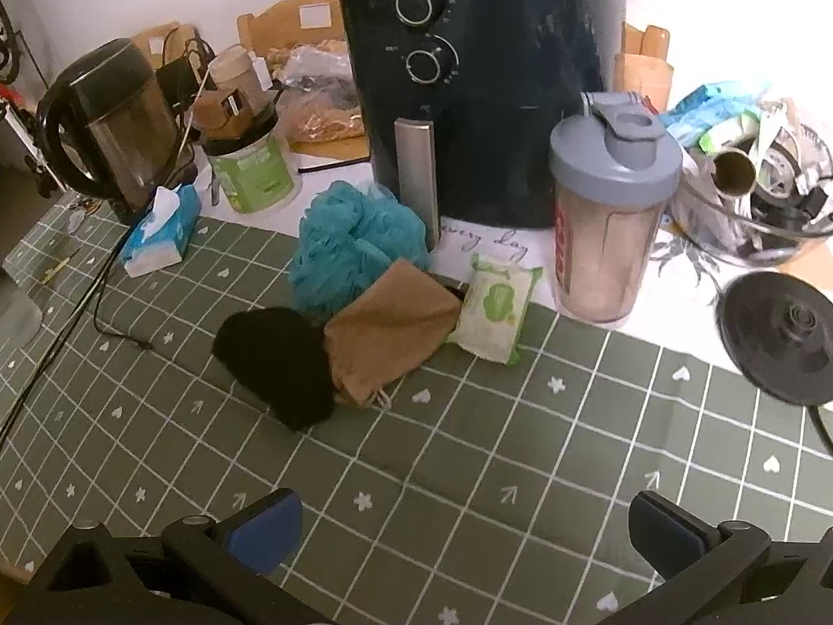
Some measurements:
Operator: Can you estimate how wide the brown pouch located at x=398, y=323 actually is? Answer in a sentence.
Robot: The estimated width of the brown pouch located at x=398, y=323 is 0.071 meters.
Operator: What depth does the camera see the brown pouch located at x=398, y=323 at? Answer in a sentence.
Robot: The depth of the brown pouch located at x=398, y=323 is 0.397 meters.
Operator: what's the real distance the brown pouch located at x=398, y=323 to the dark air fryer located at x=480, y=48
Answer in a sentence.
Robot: The vector from the brown pouch located at x=398, y=323 to the dark air fryer located at x=480, y=48 has a length of 0.226 meters.
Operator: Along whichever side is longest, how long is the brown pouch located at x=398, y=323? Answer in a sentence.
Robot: Tip to tip, the brown pouch located at x=398, y=323 measures about 0.113 meters.
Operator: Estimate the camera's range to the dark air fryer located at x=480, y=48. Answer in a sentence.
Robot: In this image, the depth of the dark air fryer located at x=480, y=48 is roughly 0.318 meters.
